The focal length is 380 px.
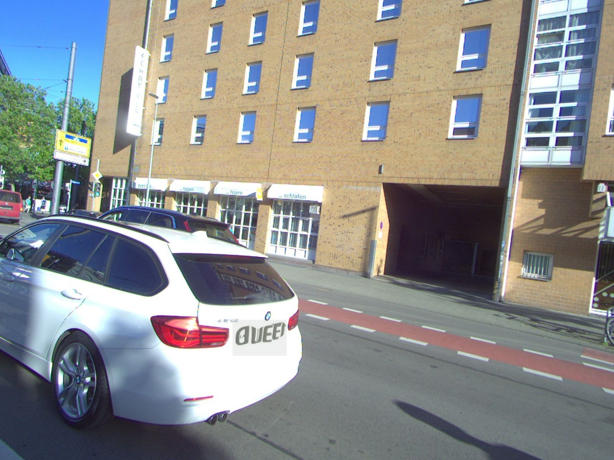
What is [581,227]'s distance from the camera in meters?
14.4

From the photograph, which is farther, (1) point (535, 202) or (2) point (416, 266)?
(2) point (416, 266)

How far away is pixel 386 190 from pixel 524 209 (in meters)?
5.71

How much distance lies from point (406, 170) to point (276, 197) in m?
6.71

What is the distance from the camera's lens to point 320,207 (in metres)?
19.1

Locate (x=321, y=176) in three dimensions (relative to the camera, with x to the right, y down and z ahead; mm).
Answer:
(709, -2589, 19151)

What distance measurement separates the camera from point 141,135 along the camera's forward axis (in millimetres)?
26281

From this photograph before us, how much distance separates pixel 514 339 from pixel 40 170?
58723 mm

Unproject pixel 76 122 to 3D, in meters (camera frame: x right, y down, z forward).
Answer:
(-40.99, -18.35, 66.32)

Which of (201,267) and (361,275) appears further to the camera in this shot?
(361,275)

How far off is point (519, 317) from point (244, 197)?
14746 mm

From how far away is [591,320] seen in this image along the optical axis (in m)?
13.3

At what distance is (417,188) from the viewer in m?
18.5

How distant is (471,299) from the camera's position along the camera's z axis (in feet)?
48.5

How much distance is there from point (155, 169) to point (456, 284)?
1987 centimetres

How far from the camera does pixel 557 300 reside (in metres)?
14.6

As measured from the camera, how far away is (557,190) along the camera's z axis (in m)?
14.9

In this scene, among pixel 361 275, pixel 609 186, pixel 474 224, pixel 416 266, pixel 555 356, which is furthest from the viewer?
pixel 474 224

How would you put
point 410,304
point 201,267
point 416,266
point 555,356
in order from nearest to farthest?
point 201,267 < point 555,356 < point 410,304 < point 416,266

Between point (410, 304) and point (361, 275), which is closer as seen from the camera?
point (410, 304)

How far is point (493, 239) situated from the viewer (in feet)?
98.4

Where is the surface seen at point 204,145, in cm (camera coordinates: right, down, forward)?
(-634, -499, 2329)

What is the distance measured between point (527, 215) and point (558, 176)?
1733 millimetres
